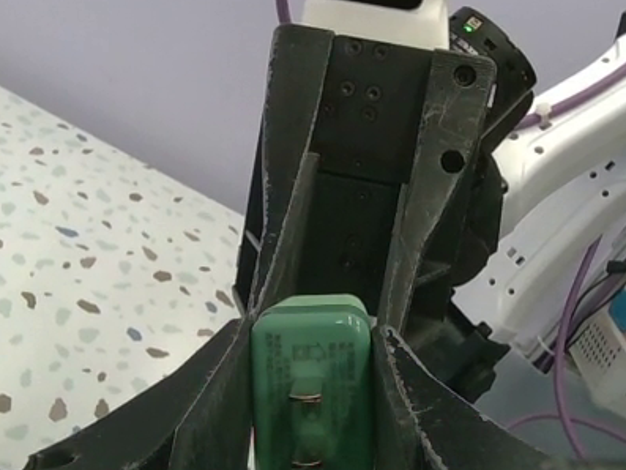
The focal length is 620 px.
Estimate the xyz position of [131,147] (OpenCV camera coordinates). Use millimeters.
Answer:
(-238, -116, 824)

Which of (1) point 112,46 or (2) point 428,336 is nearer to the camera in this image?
(2) point 428,336

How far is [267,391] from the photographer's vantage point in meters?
0.132

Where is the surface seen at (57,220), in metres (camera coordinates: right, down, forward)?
(-0.249, -0.015, 0.612)

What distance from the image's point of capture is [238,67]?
0.769m

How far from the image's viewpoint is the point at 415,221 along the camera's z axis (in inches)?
7.29

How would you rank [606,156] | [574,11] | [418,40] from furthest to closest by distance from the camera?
[574,11] > [606,156] > [418,40]

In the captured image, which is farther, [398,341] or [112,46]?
[112,46]

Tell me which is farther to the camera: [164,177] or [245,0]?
[164,177]

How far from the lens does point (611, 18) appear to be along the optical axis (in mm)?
691

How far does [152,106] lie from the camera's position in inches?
31.46

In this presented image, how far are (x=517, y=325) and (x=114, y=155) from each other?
51.9 cm

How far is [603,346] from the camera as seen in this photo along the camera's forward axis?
872 millimetres

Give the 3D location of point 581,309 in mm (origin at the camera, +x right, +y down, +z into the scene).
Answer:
(378, 106, 845)

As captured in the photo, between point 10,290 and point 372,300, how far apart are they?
384mm

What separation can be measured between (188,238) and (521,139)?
1.398 feet

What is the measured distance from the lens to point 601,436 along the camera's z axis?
0.808m

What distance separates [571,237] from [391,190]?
32.0 centimetres

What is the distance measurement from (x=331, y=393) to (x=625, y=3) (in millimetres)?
722

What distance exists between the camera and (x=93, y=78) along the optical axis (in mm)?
790

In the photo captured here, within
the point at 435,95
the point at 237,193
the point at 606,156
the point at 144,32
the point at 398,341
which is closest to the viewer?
the point at 398,341

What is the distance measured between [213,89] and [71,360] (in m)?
0.416

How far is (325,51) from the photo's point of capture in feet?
0.704
